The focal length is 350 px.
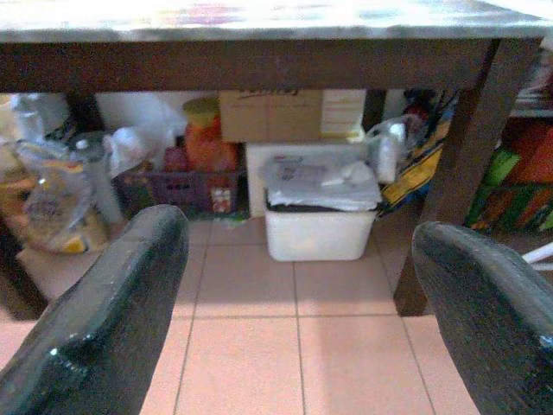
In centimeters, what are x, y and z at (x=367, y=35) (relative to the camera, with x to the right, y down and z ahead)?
(11.9, -23.1, 47.5)

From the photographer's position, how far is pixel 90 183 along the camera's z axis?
1048mm

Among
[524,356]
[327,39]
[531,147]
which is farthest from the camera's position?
[531,147]

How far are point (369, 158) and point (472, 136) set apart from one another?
0.484 m

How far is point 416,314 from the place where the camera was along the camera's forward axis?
94.1cm

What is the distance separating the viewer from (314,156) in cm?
107.7

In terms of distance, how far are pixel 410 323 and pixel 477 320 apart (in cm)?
94.7

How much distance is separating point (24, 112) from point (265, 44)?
88.1cm

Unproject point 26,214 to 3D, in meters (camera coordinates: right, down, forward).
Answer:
(-0.752, 0.027, 1.034)

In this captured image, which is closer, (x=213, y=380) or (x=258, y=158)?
(x=213, y=380)

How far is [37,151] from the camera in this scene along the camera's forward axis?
99.6cm

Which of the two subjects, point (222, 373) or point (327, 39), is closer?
point (327, 39)

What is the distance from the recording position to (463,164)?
2.107ft

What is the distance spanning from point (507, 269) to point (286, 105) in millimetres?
1014

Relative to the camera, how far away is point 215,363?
33.34 inches

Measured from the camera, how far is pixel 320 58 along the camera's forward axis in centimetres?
51.7

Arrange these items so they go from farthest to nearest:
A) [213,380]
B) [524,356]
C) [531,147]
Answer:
1. [531,147]
2. [213,380]
3. [524,356]

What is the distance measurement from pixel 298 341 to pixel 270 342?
72 millimetres

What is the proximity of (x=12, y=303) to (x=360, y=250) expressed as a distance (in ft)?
3.122

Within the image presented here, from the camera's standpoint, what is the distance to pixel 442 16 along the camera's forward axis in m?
0.510

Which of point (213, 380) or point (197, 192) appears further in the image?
point (197, 192)

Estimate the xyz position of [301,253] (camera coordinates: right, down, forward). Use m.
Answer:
(0.064, 0.146, 1.068)

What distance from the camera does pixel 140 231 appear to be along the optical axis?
80 millimetres
